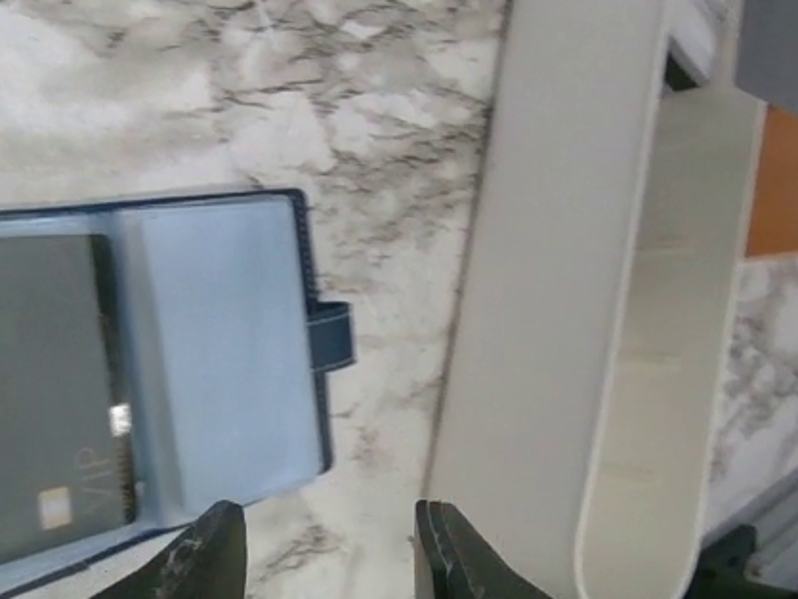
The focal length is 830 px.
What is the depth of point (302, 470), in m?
0.282
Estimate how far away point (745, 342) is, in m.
0.584
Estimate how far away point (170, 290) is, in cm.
24.5
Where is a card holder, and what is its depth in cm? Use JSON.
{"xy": [189, 432], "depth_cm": 25.4}
